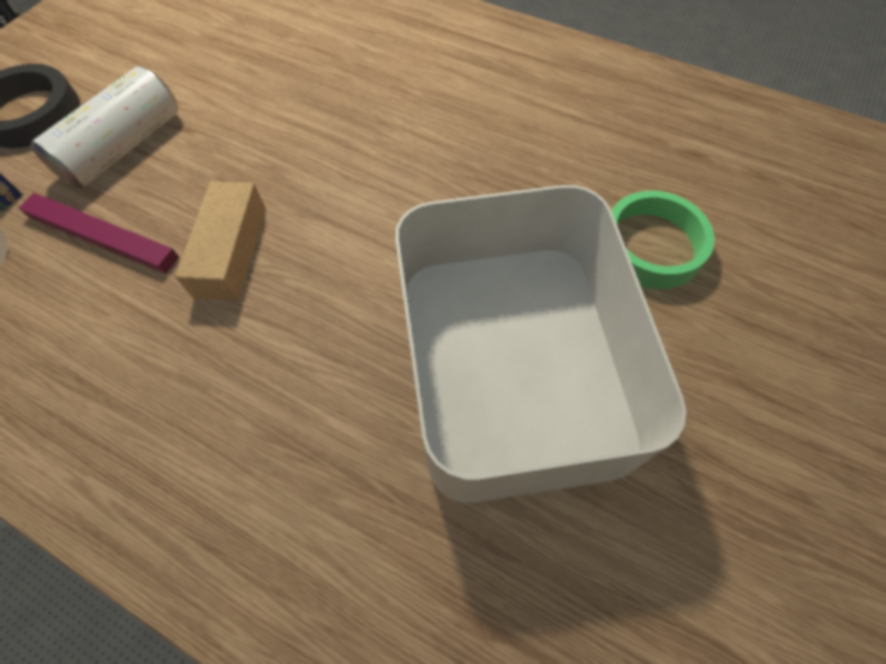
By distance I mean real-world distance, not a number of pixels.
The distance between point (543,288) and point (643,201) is 5.0 inches.
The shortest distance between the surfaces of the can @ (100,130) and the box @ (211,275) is 4.7 inches.
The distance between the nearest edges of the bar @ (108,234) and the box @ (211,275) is 1.0 inches.
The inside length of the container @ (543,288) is 8.1 inches.
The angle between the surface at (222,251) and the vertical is 90°.
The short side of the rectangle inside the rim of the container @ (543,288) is 6.3 inches.
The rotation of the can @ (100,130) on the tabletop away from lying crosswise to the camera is 57°.
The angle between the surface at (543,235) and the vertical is 0°.
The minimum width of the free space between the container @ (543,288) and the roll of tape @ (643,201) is 0.9 inches.
